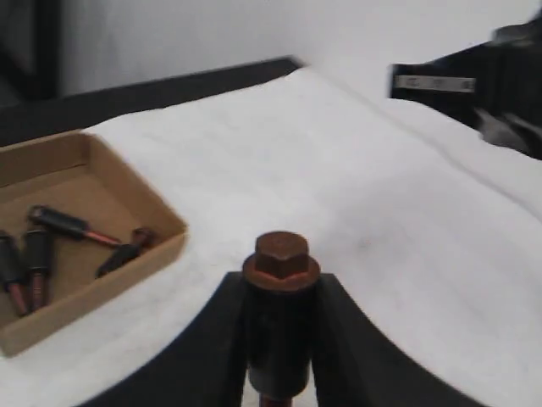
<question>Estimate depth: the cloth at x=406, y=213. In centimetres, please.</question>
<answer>Around 57.8 centimetres.</answer>
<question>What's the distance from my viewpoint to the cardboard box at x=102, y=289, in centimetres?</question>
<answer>That's 31.7 centimetres.</answer>
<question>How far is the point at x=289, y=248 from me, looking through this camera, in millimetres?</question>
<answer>The depth is 106 millimetres.</answer>
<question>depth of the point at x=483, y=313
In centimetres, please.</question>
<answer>Roughly 48.1 centimetres.</answer>
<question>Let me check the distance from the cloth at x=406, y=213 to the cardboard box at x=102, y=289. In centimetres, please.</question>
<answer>I'd say 40.9 centimetres.</answer>
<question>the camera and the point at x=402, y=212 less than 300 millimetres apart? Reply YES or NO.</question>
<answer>NO</answer>
